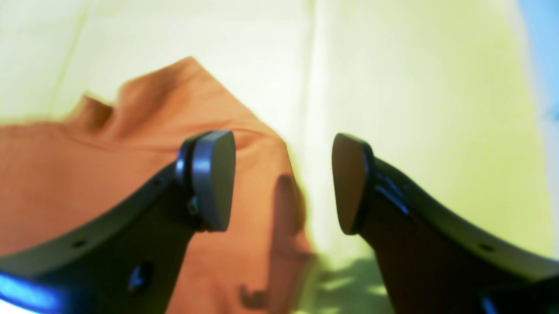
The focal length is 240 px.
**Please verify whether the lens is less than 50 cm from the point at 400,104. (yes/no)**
yes

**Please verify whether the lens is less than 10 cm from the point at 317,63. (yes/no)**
no

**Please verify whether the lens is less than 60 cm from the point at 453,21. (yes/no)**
yes

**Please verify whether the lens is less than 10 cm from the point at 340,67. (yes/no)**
no

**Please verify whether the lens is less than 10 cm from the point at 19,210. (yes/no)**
no

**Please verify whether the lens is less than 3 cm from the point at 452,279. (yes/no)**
no

